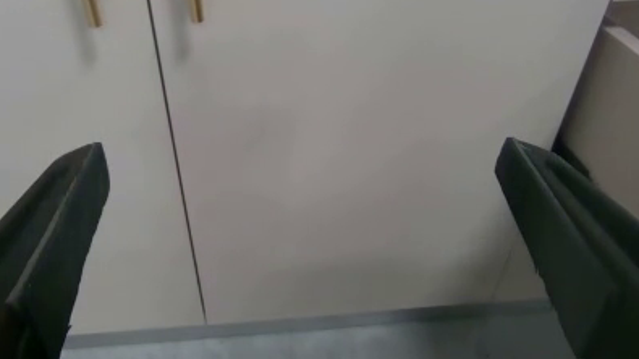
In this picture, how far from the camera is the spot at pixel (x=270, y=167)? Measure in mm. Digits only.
551
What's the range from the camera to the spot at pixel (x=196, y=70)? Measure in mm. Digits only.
462
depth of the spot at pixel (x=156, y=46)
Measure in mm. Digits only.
443
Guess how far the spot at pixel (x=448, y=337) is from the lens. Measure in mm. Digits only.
845
